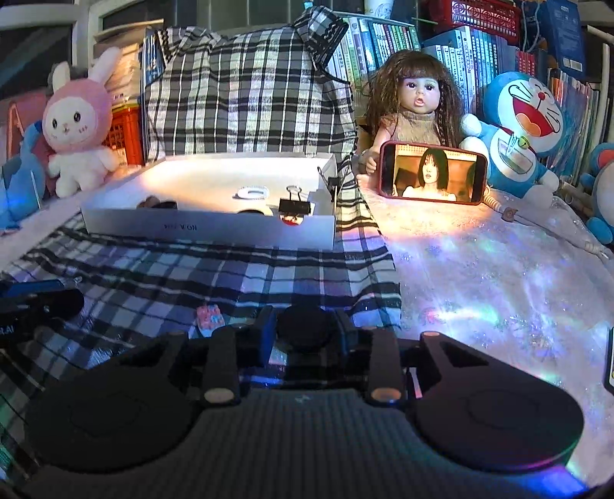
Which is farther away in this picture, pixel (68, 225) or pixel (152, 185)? pixel (152, 185)
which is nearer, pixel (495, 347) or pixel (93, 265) pixel (495, 347)
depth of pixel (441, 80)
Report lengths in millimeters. 347 mm
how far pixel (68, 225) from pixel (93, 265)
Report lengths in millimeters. 147 mm
